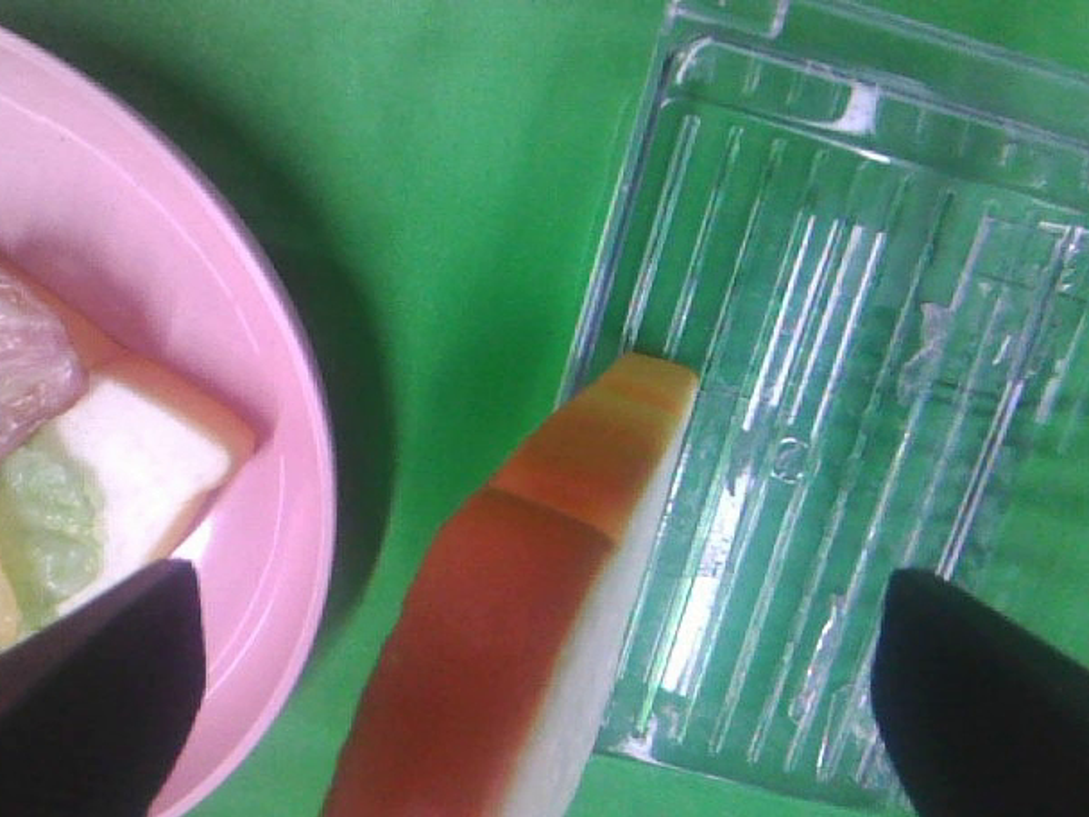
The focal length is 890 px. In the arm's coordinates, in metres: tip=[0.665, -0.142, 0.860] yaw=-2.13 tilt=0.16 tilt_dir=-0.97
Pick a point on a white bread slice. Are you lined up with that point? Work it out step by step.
White bread slice: at (468, 744)
Going straight down, the gripper lands at: (548, 631)
Gap right in the image ≈ -0.010 m
Gap up in the image ≈ -0.001 m
Image right, in the arm's axes = (cos(yaw), sin(yaw)) = (cos(-2.13), sin(-2.13)) = (-0.531, -0.848)
Image up, in the arm's axes = (-sin(yaw), cos(yaw)) = (0.848, -0.531)
Move = gap right × image right + gap up × image up = -0.010 × (-0.531, -0.848) + (-0.001) × (0.848, -0.531) = (0.004, 0.009) m
Target = tip + move = (0.665, -0.142) + (0.004, 0.009) = (0.669, -0.133) m
Distance to move = √(0.004² + 0.009²) = 0.010 m
Lined up (within 0.02 m)? 0.010 < 0.02, so yes
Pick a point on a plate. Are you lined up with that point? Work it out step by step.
Plate: at (86, 196)
Going straight down, the gripper lands at: (548, 631)
Gap right in the image ≈ -0.096 m
Gap up in the image ≈ 0.055 m
Image right, in the arm's axes = (cos(yaw), sin(yaw)) = (cos(-2.13), sin(-2.13)) = (-0.531, -0.848)
Image up, in the arm's axes = (-sin(yaw), cos(yaw)) = (0.848, -0.531)
Move = gap right × image right + gap up × image up = -0.096 × (-0.531, -0.848) + 0.055 × (0.848, -0.531) = (0.098, 0.052) m
Target = tip + move = (0.665, -0.142) + (0.098, 0.052) = (0.763, -0.090) m
Distance to move = √(0.098² + 0.052²) = 0.111 m
Lined up (within 0.02 m)? 0.111 ≥ 0.02, so no
